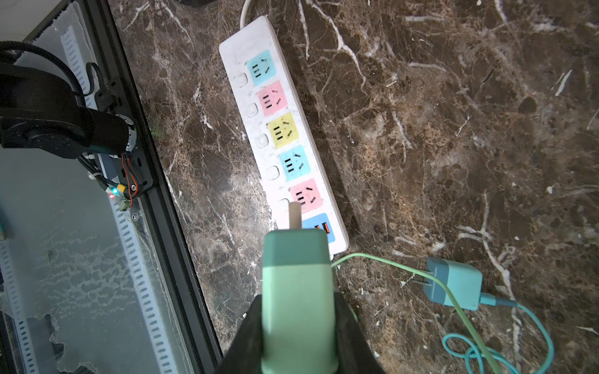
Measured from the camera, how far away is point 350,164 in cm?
27.4

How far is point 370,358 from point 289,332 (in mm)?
26

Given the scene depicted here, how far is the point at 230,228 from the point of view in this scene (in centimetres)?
32.2

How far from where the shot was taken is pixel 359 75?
0.887 feet

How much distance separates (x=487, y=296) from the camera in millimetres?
221

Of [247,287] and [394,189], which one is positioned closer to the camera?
[394,189]

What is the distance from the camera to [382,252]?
0.865ft

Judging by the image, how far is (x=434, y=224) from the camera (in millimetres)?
248

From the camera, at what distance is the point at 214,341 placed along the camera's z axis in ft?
1.083

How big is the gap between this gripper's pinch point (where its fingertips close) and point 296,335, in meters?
0.024

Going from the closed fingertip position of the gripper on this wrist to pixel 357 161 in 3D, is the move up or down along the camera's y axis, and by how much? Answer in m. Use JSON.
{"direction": "up", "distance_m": 0.080}

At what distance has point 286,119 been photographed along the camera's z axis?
0.868 ft

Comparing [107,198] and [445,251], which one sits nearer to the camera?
[445,251]

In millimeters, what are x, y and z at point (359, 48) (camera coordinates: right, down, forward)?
(78, -166, 270)

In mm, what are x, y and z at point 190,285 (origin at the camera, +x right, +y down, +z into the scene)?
(-179, 153, 345)

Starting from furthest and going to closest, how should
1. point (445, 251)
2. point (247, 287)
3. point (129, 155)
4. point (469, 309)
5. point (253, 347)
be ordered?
1. point (129, 155)
2. point (247, 287)
3. point (445, 251)
4. point (469, 309)
5. point (253, 347)

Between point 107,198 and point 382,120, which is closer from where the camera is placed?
point 382,120

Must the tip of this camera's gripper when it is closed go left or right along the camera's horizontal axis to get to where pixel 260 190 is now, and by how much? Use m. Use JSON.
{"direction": "left", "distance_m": 0.057}

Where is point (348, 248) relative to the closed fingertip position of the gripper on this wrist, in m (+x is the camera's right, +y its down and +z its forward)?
(0.064, 0.026, 0.180)

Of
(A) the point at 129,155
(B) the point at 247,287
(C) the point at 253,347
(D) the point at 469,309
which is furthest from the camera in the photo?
(A) the point at 129,155

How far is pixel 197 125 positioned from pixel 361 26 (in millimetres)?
272

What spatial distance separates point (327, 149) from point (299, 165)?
0.048 metres

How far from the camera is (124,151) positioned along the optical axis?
1.161ft

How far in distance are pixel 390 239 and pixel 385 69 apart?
0.650 feet

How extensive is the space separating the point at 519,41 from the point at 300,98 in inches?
9.77

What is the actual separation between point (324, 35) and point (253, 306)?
0.311 meters

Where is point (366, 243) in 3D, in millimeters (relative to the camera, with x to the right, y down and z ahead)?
(87, 69, 269)
